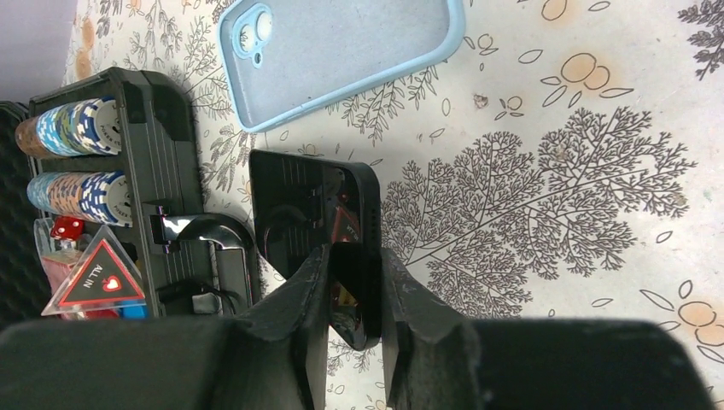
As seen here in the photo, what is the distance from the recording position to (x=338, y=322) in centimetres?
14.9

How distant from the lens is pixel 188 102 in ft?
0.887

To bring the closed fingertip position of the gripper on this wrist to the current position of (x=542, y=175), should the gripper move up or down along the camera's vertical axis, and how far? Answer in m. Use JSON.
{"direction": "up", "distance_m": 0.032}

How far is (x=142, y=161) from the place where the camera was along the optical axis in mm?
245

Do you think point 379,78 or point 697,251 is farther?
point 379,78

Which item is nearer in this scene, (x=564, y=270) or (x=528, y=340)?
(x=528, y=340)

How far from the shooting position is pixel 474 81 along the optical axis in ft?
0.511

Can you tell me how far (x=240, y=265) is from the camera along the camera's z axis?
25.2 centimetres

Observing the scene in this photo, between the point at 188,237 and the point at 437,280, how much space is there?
170 millimetres

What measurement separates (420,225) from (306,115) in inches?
3.64

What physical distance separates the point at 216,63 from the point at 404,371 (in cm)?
25.7

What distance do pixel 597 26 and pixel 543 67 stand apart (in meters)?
0.020

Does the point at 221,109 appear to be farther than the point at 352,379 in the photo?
Yes

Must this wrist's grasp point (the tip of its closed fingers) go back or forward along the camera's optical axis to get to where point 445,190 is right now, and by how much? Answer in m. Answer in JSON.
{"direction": "forward", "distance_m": 0.023}

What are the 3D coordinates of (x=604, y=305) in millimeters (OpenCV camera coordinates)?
(94, 38, 142)

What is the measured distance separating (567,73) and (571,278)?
80 mm

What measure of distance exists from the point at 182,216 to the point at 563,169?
0.227 metres

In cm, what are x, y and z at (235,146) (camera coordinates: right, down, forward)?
(-9.1, -4.4, 25.8)

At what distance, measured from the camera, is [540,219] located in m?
0.150

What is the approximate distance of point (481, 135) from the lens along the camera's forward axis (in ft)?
0.519

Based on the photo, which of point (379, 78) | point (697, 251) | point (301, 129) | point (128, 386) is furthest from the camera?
point (301, 129)

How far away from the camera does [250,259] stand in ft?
0.835

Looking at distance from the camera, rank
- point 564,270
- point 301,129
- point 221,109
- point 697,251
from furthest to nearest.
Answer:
point 221,109, point 301,129, point 564,270, point 697,251

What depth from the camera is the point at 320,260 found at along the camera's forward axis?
12.3 centimetres

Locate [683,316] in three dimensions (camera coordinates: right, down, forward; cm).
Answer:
(11.3, 3.8, 12.8)

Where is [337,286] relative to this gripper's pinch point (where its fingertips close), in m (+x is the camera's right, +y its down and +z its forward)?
(-0.008, 0.013, 0.001)

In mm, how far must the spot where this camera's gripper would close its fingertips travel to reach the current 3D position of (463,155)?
65
